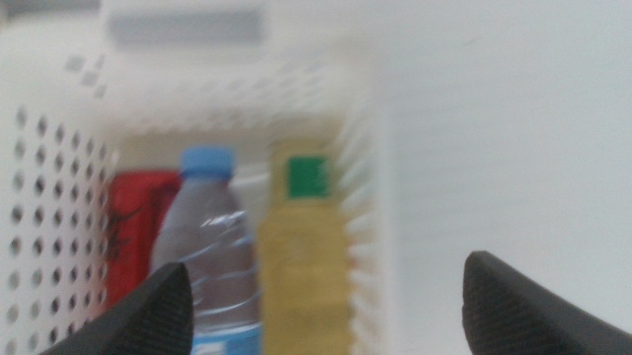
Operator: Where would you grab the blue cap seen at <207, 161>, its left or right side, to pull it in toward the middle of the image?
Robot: Right.
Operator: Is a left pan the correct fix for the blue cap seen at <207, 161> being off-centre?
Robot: Yes.
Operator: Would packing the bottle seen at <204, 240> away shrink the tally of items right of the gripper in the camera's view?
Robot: No.
